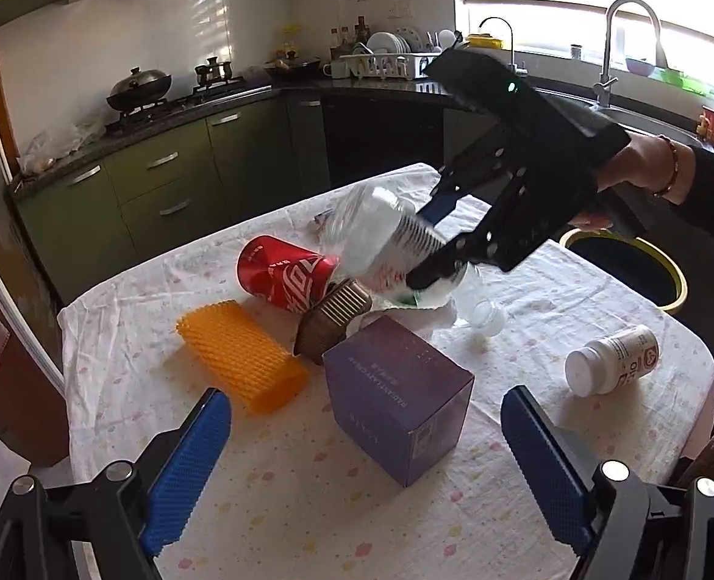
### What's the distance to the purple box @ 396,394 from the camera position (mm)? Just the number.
200

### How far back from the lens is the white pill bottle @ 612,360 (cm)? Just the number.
23.7

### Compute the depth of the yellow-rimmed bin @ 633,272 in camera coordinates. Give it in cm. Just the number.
54.0

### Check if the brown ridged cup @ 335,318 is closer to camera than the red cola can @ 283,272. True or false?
True.

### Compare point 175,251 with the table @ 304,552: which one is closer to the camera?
table @ 304,552

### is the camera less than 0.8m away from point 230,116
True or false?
False.

